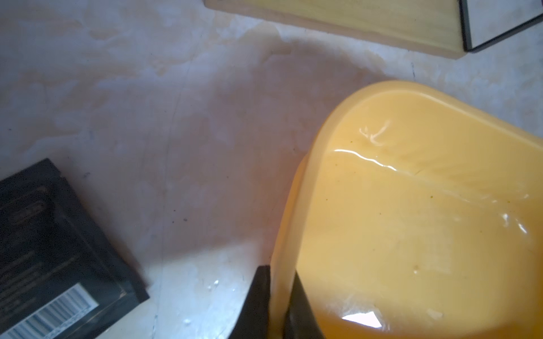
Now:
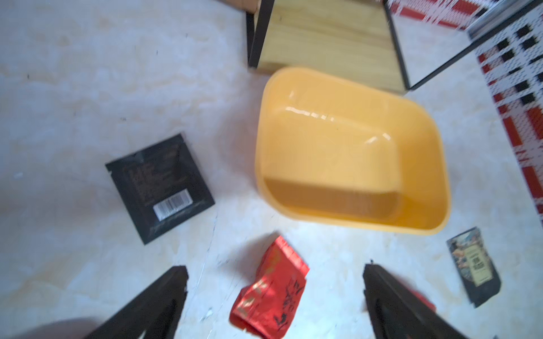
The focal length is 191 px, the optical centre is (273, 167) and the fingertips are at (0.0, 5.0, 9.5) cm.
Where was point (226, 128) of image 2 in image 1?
[164, 133]
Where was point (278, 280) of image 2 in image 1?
out of view
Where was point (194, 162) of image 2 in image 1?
[92, 218]
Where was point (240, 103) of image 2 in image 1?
[192, 77]
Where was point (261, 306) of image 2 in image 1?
out of view
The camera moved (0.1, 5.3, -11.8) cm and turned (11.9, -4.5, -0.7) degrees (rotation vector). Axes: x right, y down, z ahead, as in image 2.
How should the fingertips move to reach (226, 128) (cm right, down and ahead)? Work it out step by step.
In image 1: (164, 133)
Lens distortion: small
With the camera's turn undone = (164, 133) rotated by (-11.9, 4.5, 0.7) degrees = (185, 172)
Disparity in y = 172 - 128 = 44 px
Pixels from centre = 172 - 167 = 5 px
Depth = (focal length * move down - pixels from centre * move ahead) / disparity = (191 * 5.3 - 5 * (-11.8)) / 44 = (1012.3 - (-59)) / 44 = 1071.3 / 44 = 24.3 cm
Right of the camera: about -6.0 cm
Down from the camera: about -4.7 cm
From the fingertips = (right, down, depth) - fingertips = (-6.0, -4.7, 24.3) - (0.0, 5.0, 9.5) = (-6.0, -9.7, 14.8) cm
Would the fingertips close on that exact spot? no
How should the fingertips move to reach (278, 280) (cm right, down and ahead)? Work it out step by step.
In image 1: out of view, so can't triangulate
Depth by eye: about 19.2 cm
Right of the camera: about 0.5 cm
Down from the camera: about 10.7 cm
From the fingertips = (right, down, depth) - fingertips = (0.5, 10.7, 19.2) - (0.0, 5.0, 9.5) = (0.5, 5.7, 9.7) cm
Would the fingertips close on that exact spot? no
